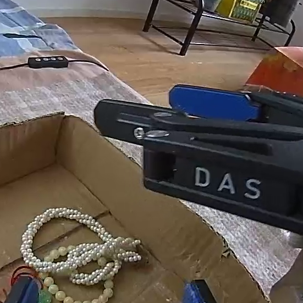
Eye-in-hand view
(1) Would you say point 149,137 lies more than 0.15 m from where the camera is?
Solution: no
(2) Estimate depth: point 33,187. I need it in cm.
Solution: 30.4 cm
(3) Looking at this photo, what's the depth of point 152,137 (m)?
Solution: 0.105 m
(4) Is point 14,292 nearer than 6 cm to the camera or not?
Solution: no
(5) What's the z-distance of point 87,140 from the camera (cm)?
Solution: 31.7 cm
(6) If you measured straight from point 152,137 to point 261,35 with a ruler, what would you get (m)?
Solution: 3.291 m
